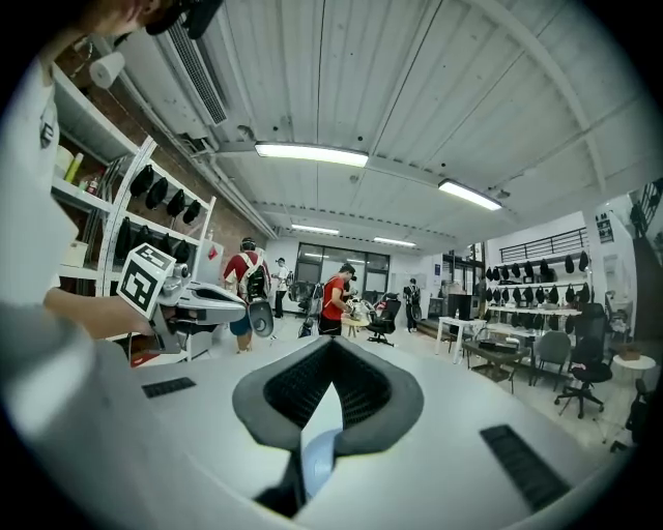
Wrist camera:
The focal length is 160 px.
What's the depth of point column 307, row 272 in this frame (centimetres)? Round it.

467 centimetres

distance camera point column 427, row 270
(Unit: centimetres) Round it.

475 centimetres

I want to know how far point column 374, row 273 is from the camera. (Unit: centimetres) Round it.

473 centimetres

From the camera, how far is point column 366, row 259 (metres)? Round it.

4.77 metres

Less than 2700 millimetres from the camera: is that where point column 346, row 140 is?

yes

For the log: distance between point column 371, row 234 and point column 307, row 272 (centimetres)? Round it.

222 centimetres

